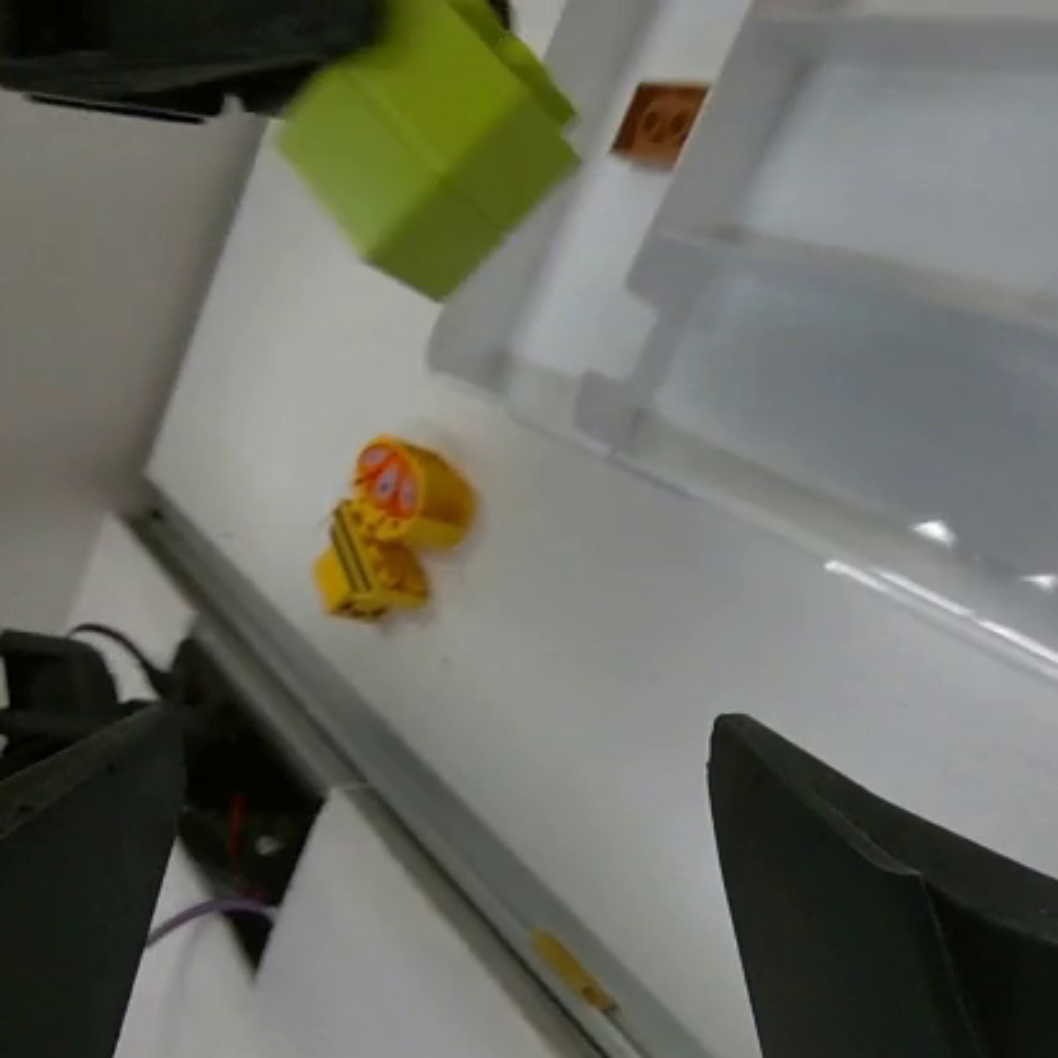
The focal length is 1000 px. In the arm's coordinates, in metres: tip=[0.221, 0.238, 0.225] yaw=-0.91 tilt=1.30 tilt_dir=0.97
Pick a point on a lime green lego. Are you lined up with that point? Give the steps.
Lime green lego: pixel (427, 138)
Where the gripper would land if lowered straight down: (1004, 817)
Error right in the picture ≈ 0.006 m (measured in the arm's xy plane; from this camera angle, the point appears left of the landing spot)
Error up in the picture ≈ 0.098 m
Picture right, in the arm's axes = (cos(yaw), sin(yaw)) = (cos(-0.91), sin(-0.91)) = (0.614, -0.790)
Picture up, in the arm's axes = (-sin(yaw), cos(yaw)) = (0.790, 0.614)
Move = error right · picture right + error up · picture up = 0.006 · (0.614, -0.790) + 0.098 · (0.790, 0.614) = (0.081, 0.055) m
Goal = tip + move = (0.221, 0.238) + (0.081, 0.055) = (0.302, 0.293) m
Length of the move = √(0.081² + 0.055²) = 0.098 m
Lined up (within 0.02 m)? 0.098 ≥ 0.02, so no
